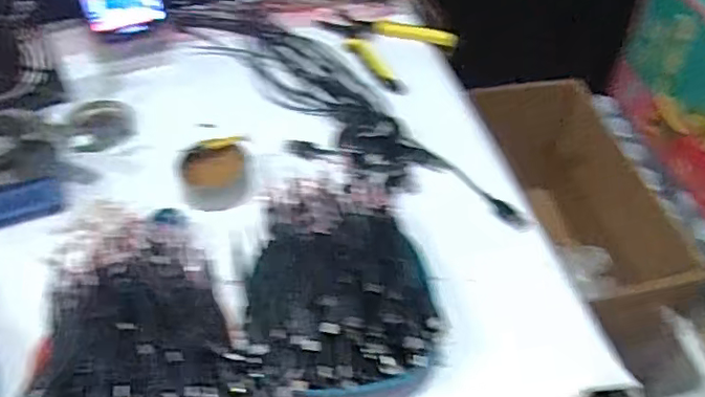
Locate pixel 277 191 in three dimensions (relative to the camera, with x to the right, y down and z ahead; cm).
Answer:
(-6.1, -0.6, 50.4)

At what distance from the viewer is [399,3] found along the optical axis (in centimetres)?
76.1

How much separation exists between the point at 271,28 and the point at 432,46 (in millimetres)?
190

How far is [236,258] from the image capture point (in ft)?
1.53

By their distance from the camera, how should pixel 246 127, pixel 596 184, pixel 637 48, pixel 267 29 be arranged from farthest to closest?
pixel 637 48
pixel 596 184
pixel 267 29
pixel 246 127

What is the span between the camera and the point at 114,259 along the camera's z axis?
44.3cm

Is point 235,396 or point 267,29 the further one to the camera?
point 267,29

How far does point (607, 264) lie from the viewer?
0.88 metres

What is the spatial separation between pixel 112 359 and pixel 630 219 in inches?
25.89

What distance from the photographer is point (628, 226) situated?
810 mm

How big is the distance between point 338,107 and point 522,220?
0.22 metres

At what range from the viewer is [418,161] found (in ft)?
1.90

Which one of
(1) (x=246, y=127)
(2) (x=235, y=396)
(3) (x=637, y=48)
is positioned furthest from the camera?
(3) (x=637, y=48)

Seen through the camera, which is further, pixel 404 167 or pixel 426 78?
pixel 426 78

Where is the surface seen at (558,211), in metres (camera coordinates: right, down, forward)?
(0.339, 0.021, 1.020)

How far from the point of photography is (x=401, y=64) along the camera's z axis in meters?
0.67

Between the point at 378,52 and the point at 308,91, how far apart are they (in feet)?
0.30

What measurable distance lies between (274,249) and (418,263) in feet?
0.35

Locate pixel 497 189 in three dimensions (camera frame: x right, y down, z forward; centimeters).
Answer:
(12.8, -0.8, 55.2)

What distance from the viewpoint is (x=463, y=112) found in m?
0.62

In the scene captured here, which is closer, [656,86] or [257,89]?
[257,89]

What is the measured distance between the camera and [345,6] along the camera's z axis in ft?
2.50

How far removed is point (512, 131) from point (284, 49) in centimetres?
50.1
